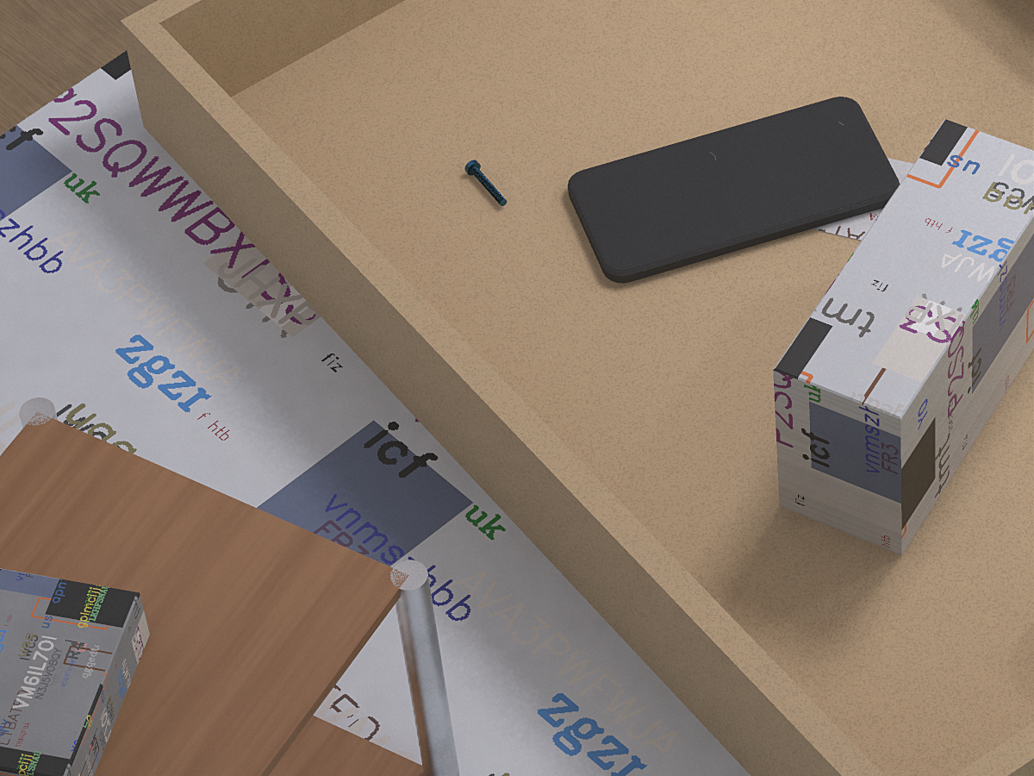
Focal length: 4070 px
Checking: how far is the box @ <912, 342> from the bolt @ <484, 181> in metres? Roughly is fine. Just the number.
0.3
